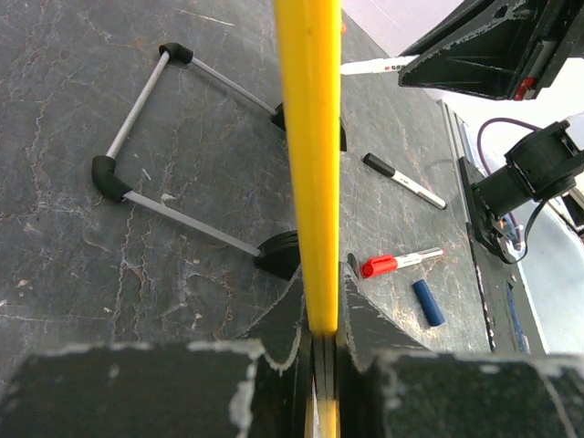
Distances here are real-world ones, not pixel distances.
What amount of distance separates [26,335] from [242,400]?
16.2cm

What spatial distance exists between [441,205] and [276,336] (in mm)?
431

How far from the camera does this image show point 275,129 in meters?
0.344

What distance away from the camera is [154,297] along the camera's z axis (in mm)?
199

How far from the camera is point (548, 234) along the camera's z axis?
77.2 cm

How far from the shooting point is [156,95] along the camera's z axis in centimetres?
27.6

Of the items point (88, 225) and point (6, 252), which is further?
point (88, 225)

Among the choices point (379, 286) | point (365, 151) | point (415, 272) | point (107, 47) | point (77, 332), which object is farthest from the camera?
point (365, 151)

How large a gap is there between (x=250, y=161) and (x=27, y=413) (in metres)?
0.271

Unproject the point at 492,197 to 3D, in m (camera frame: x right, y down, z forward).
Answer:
(0.292, -0.031, 0.549)

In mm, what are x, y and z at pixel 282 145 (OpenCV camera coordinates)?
(-7, -62, 337)

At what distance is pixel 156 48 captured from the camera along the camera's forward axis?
11.90 inches

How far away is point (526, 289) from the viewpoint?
0.519 meters

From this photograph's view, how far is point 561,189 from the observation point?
48.3 cm

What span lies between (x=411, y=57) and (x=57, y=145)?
232 mm

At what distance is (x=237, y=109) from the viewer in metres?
0.326

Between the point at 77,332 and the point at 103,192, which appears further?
the point at 103,192

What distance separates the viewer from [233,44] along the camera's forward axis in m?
0.376

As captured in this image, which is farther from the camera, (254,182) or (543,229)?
(543,229)

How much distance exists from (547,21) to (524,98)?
0.055m

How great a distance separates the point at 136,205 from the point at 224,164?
0.249 ft

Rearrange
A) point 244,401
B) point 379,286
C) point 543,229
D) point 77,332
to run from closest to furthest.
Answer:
1. point 244,401
2. point 77,332
3. point 379,286
4. point 543,229

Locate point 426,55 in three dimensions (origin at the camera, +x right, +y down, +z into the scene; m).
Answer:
(0.096, -0.117, 0.272)
